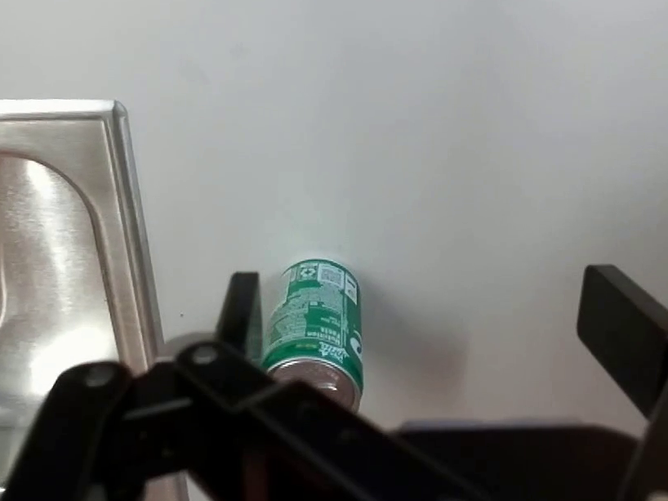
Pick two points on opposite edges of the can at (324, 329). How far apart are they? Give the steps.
Physical span ≈ 5.4 cm
Opposite edges: (272, 314), (362, 341)
Apparent span = √((362 − 272)² + (341 − 314)²) = 94 px
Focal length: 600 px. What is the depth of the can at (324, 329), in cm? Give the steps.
Depth = focal length × physical span / apparent span = 600 × 5.4 / 94 = 34.5 cm
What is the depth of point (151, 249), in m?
0.397
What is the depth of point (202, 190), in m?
0.376
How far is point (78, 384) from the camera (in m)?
0.106
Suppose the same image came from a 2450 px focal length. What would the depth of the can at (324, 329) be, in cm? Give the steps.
Depth = focal length × physical span / apparent span = 2450 × 5.4 / 94 = 140.7 cm
